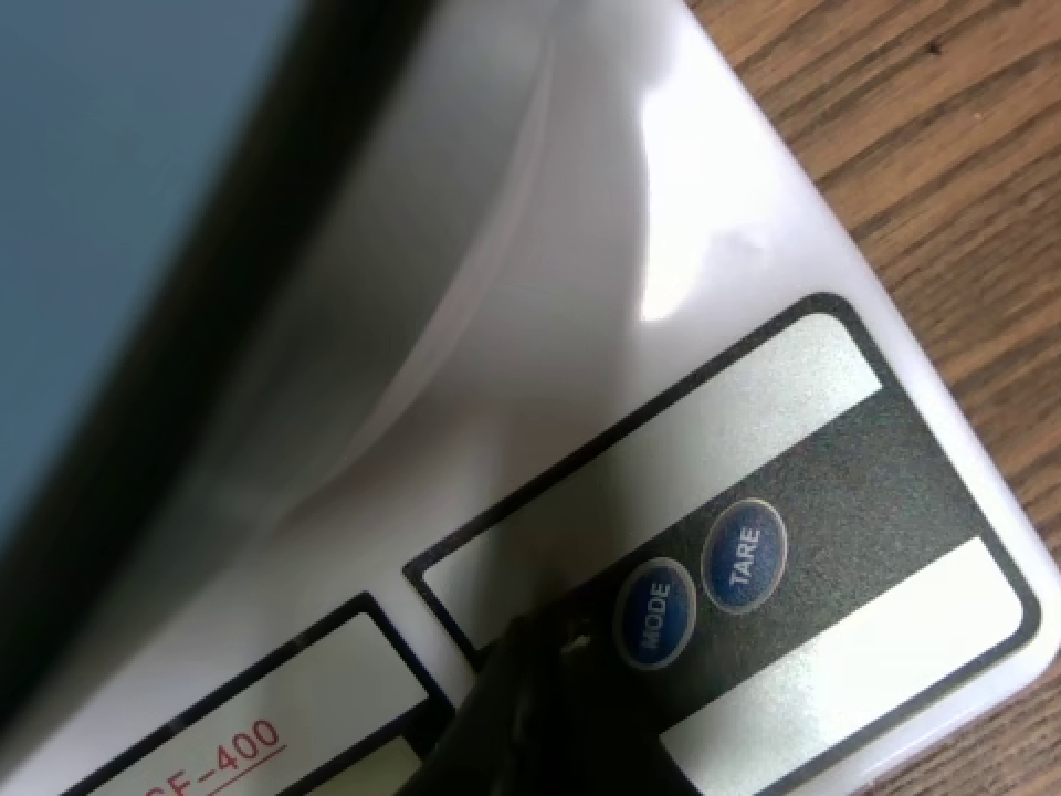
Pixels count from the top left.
Can I get the width of the MODE button near (653, 613)? Tell me briefly.
=> About 0.010 m, judging by the image.
What does the MODE button near (653, 613) measure lengthwise? Tell me briefly.
=> Around 0.015 m long.
what is distance of the TARE button near (741, 556) to the camera
Tell me briefly.
=> Looks like 0.096 m.
Depth to the MODE button near (653, 613), please. Answer in a sentence.
=> It's about 0.096 m away.
